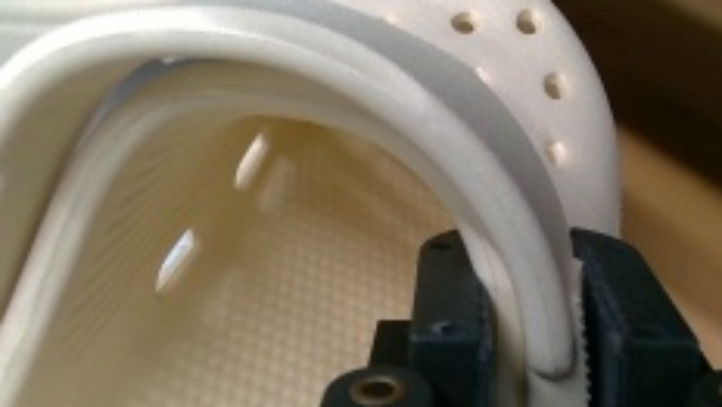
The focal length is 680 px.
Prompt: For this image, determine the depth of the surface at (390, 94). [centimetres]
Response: 8.1

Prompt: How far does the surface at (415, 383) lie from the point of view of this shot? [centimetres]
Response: 7.3

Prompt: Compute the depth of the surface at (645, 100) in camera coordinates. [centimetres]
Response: 27.3

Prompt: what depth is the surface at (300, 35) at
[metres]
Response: 0.084

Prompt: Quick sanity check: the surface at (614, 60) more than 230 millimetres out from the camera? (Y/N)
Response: Y

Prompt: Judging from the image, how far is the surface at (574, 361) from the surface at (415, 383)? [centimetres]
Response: 2.1

